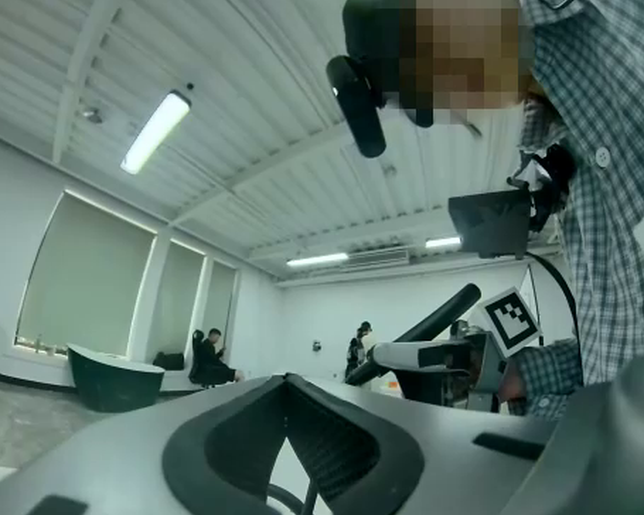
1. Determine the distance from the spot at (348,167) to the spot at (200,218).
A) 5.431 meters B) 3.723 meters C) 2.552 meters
C)
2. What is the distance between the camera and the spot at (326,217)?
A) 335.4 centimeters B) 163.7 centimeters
A)
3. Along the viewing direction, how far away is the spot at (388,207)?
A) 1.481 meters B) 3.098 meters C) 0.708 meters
B)
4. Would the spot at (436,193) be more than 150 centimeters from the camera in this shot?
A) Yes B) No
A)
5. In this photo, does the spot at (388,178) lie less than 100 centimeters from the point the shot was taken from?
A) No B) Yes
A)
